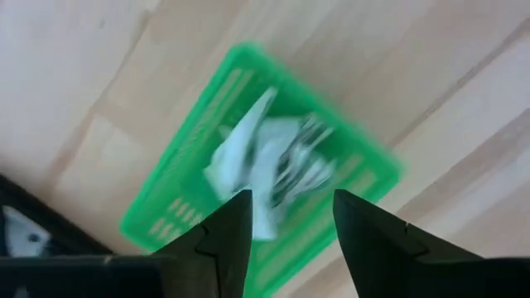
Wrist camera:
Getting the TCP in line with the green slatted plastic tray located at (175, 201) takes 0.08m to the left and 0.06m down.
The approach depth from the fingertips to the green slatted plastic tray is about 0.09m.
